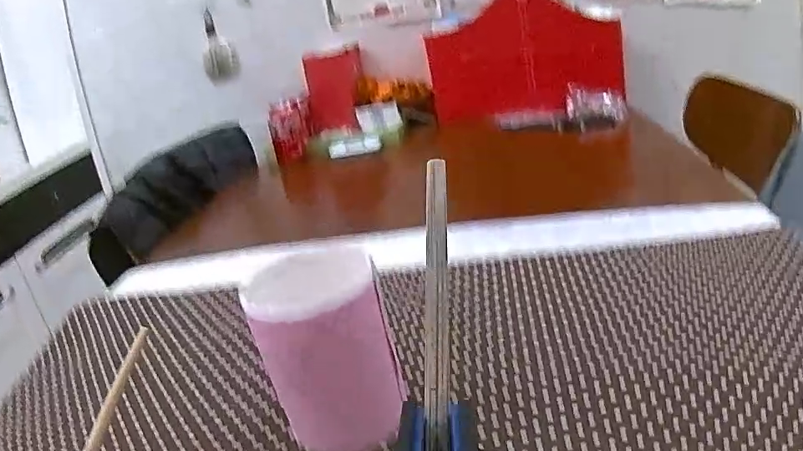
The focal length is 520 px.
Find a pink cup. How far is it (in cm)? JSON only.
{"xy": [315, 310], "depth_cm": 26.1}
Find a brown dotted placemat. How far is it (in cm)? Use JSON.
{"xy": [709, 392], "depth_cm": 30.0}
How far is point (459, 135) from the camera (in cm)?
97.9
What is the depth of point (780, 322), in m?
0.344
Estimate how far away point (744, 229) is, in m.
0.479
